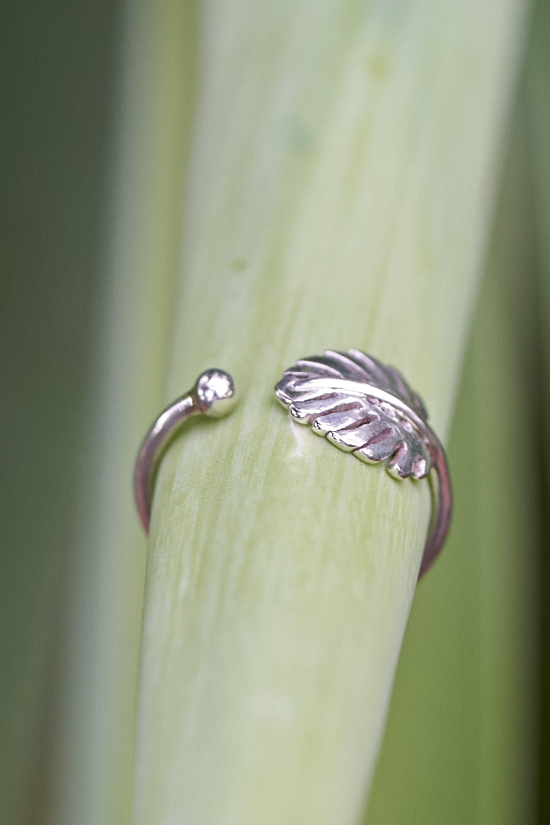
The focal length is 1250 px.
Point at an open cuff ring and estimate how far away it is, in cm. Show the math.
Location: (332, 414)
Edge pixels: (163, 410), (436, 436)
Size in pixels = sqrt((436 - 163)^2 + (436 - 410)^2) = 274 px
Real size: about 1.7 cm
Distance from the camera = focal length * real size / size in pixels = 1250 * 1.7 / 274 = 7.8 cm
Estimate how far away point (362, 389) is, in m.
0.08
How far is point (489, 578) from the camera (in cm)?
9.1
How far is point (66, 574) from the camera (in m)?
0.10
